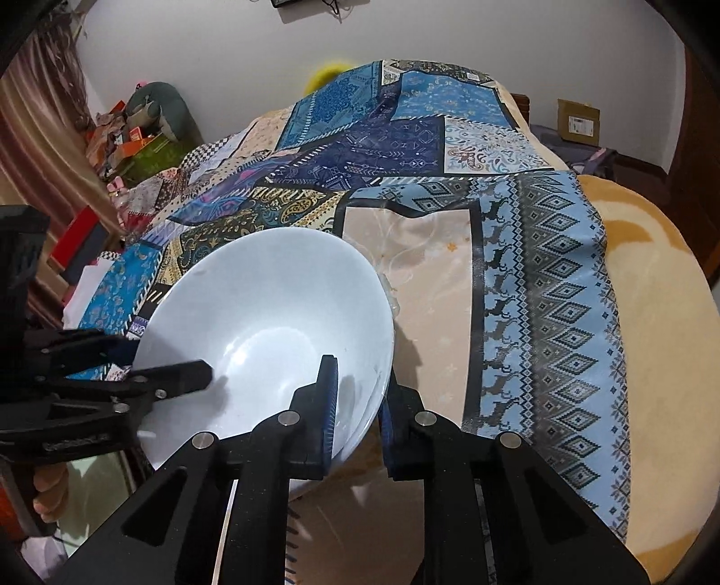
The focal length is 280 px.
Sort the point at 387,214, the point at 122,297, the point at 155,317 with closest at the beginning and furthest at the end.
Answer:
the point at 155,317 → the point at 387,214 → the point at 122,297

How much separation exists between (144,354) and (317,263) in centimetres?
11.6

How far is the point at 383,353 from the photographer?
3.80 inches

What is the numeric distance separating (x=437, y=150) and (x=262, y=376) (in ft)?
0.989

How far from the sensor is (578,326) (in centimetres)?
11.0

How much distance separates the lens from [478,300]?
14.9 cm

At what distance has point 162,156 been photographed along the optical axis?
114.5 centimetres

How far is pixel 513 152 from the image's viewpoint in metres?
0.258

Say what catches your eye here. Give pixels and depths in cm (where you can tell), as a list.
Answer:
- white bowl (270,333): 16.7 cm
- pale green plate (90,491)

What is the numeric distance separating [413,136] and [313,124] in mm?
319

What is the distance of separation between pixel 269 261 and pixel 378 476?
0.129 m

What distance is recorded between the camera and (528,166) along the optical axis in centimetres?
23.7

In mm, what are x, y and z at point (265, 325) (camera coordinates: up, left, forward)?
(-17, 54, 168)

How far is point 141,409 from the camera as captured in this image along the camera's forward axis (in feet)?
0.319

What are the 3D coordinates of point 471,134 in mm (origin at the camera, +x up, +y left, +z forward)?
(210, -153, 286)

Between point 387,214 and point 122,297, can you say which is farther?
point 122,297

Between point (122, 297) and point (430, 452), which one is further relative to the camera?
point (122, 297)

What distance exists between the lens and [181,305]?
15.0cm
